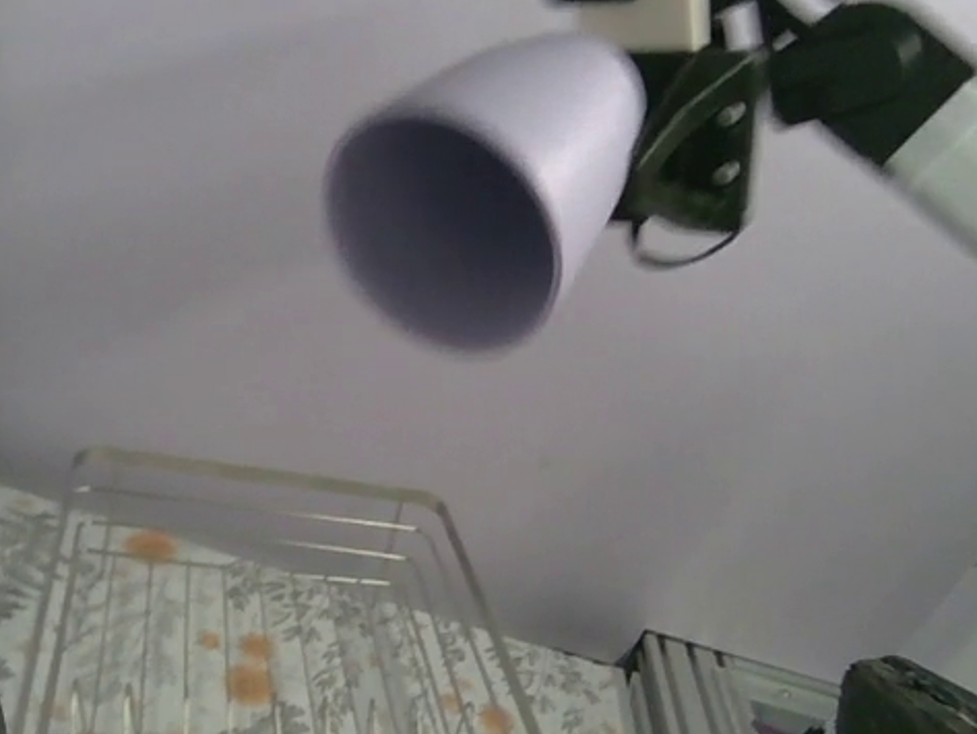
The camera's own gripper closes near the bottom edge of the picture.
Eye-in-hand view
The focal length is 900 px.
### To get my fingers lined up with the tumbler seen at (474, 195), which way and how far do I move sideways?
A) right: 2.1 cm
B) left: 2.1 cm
A

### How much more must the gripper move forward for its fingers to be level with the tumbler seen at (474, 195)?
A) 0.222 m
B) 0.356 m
A

